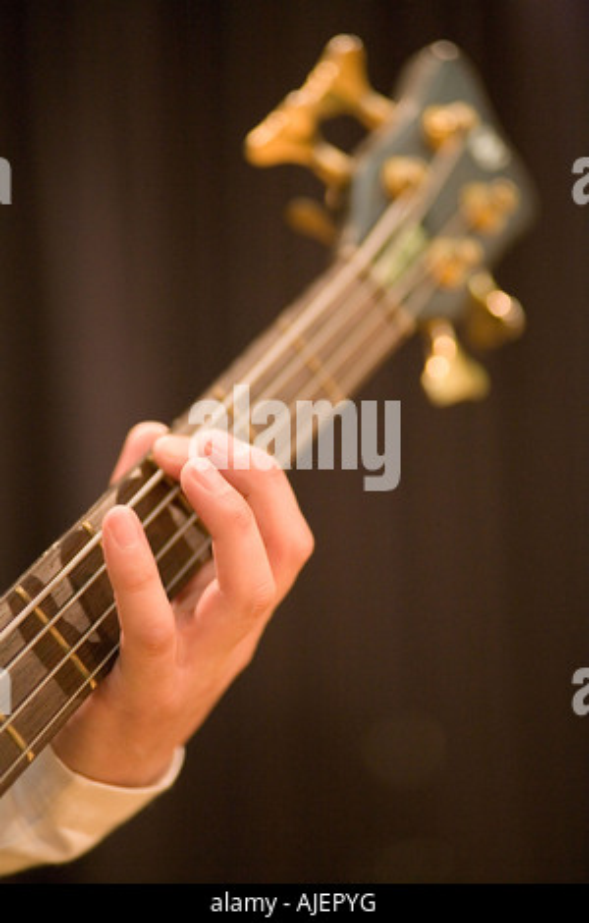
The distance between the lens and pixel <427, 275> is 0.58 meters.
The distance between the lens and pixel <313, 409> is 0.53 meters.
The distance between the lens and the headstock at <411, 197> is 0.59 meters.
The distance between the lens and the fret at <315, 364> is 0.53 meters.
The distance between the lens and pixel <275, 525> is 0.49 meters.
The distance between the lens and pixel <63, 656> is 0.46 meters.
